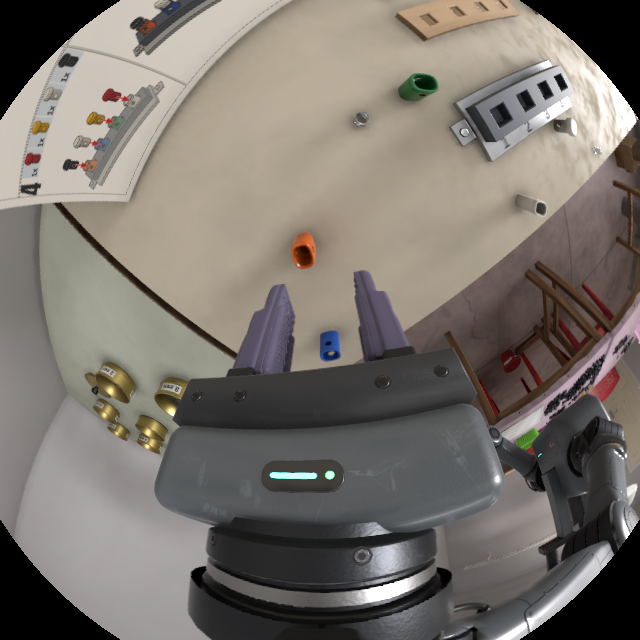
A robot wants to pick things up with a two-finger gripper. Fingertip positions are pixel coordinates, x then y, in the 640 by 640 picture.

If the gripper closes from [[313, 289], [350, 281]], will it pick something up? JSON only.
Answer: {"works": false, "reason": "misses"}

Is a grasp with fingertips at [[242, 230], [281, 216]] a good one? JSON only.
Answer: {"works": false, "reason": "misses"}

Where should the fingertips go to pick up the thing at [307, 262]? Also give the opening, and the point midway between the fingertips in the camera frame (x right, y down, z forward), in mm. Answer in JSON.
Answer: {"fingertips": [[284, 250], [325, 241]], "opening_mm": 41, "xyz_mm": [-15, -71, 210]}

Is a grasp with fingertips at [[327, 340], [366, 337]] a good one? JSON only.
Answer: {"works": false, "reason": "finger_hits_object"}

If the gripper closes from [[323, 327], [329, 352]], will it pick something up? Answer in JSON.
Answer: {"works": true}

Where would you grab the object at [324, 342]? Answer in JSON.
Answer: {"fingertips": [[309, 337], [349, 332]]}

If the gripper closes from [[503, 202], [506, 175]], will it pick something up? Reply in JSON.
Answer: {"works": false, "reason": "misses"}

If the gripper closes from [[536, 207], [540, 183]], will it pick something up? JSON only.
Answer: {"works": false, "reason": "slips"}

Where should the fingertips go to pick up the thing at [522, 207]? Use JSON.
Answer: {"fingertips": [[522, 218], [526, 186]]}

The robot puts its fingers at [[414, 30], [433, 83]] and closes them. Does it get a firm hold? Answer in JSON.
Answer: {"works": false, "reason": "finger_hits_object"}

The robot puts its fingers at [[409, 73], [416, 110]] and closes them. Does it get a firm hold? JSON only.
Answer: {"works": true}

